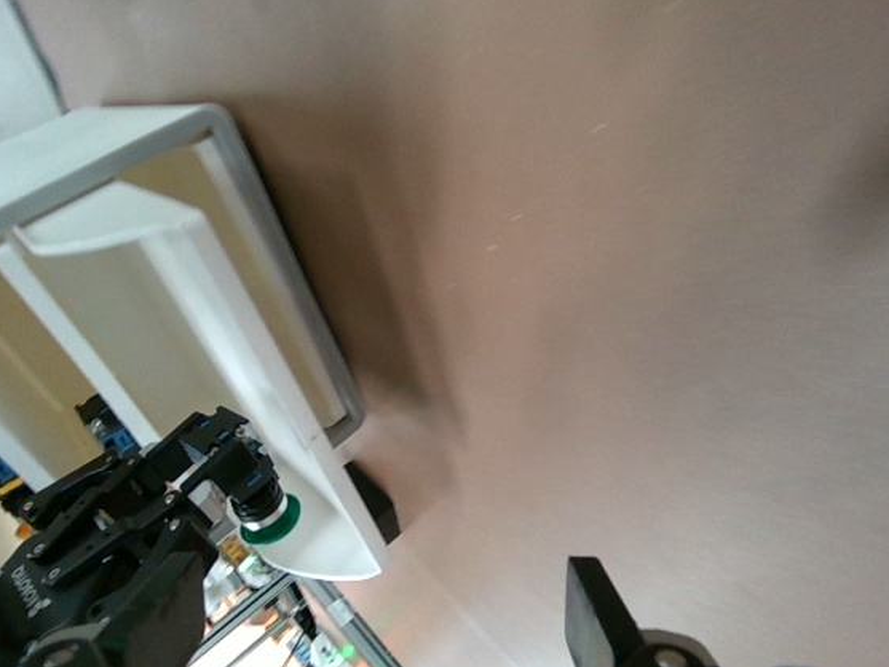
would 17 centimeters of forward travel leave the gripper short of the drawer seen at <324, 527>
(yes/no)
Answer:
Yes
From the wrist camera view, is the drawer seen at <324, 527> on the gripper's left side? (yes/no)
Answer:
Yes
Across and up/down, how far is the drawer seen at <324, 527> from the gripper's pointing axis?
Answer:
5.8 centimeters to the left, 7.9 centimeters down
